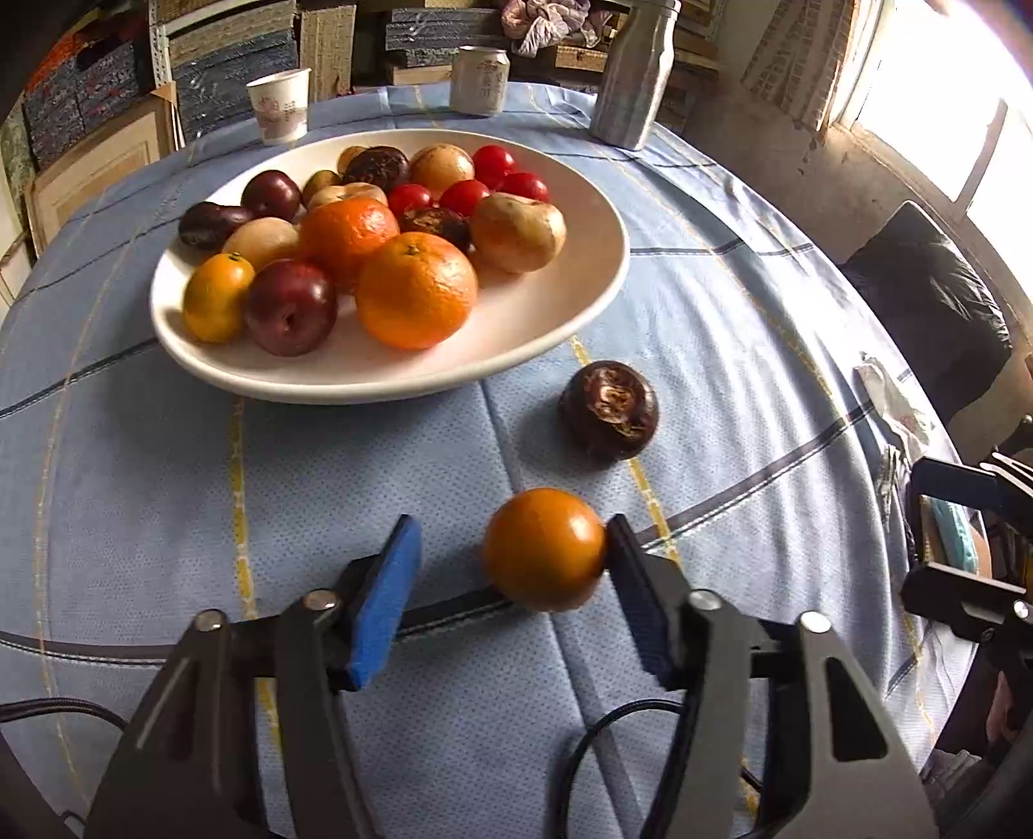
Suppose you list the objects from nearest to farthest relative to the camera. Is the dark fruit at (611, 412) listed later than the paper cup at (292, 121)?
a: yes b: no
b
Moving the paper cup at (292, 121) and the dark fruit at (611, 412) only sideways so that one eclipses the other as seen from the camera, which gets eclipsed, the paper cup at (292, 121) or the dark fruit at (611, 412)?
a: the dark fruit b: the paper cup
b
In a Cartesian frame with y pointing up over the image, would subtracting the y of the paper cup at (292, 121) from the y of the dark fruit at (611, 412) give a positive or negative number?
a: positive b: negative
b
Does moving the paper cup at (292, 121) a short way to the left in the image take it farther from the dark fruit at (611, 412)?
a: yes b: no
a
With x increasing to the right across the image, is the x-coordinate of the dark fruit at (611, 412) greater than that of the paper cup at (292, 121)?
a: no b: yes
b
